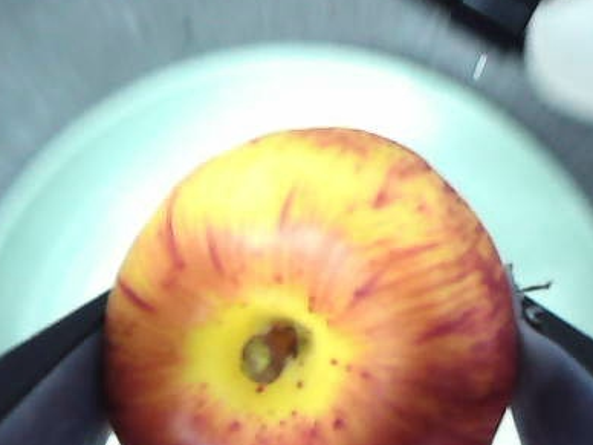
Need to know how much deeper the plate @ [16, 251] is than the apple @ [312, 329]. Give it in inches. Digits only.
4.5
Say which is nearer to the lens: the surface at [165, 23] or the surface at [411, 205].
surface at [411, 205]
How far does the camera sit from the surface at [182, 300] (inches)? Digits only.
4.0
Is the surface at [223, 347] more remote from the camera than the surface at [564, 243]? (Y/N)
N
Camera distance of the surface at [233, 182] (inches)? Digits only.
4.1
